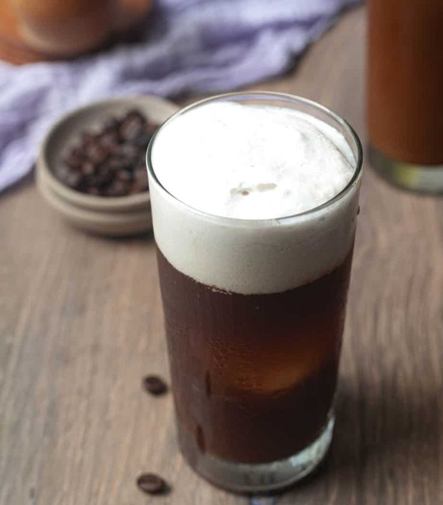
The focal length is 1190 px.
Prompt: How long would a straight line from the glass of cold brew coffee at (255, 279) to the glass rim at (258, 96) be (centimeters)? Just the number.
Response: 8.1

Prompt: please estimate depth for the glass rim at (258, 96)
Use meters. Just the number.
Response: 0.462

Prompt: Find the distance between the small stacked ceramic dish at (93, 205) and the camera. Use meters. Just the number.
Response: 0.587

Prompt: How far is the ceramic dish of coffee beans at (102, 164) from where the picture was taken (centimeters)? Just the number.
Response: 62.5

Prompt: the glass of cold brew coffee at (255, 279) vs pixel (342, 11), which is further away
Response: pixel (342, 11)

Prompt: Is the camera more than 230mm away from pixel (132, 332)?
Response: Yes.

